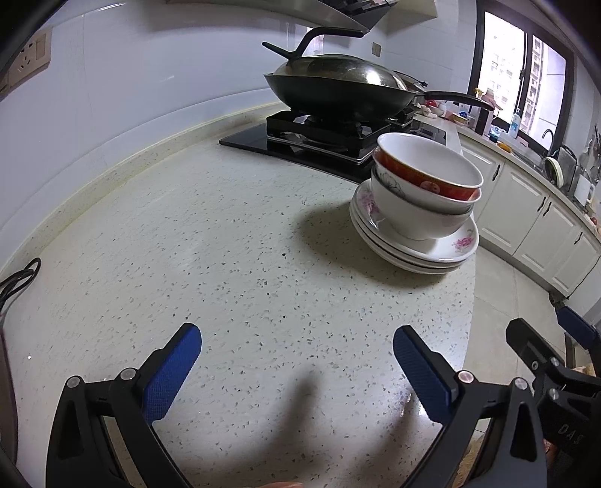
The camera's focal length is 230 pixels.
1. Need the camera-distance difference: the gas hob at (323, 139) minus the speckled counter at (225, 263). Use cm. Digits only.
15.7
2. Who's farther from the camera here, the large white bowl at (413, 214) or the steel lid at (341, 67)?
steel lid
3. Which is closer to where the photo was taken from, pixel (298, 364) or pixel (414, 271)?
pixel (298, 364)
